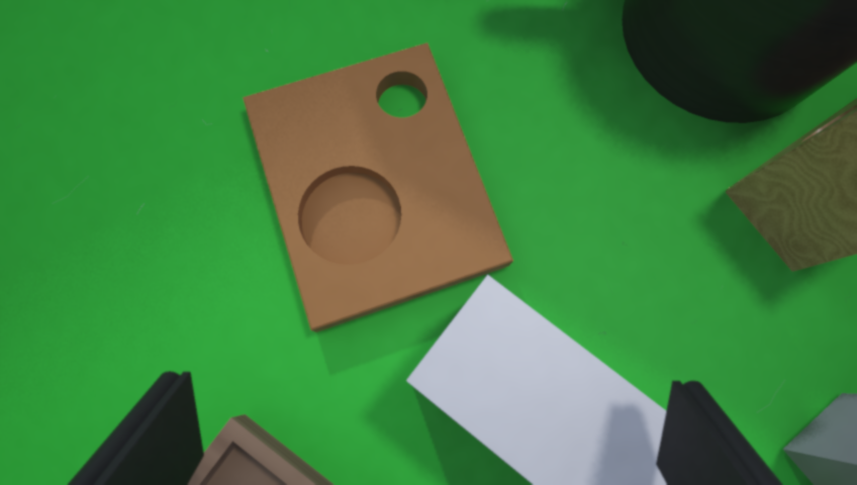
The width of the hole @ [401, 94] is 0.017 m.
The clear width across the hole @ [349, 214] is 0.033 m.
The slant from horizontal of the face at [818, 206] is 90°.
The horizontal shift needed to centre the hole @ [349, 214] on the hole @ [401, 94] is 0.045 m.
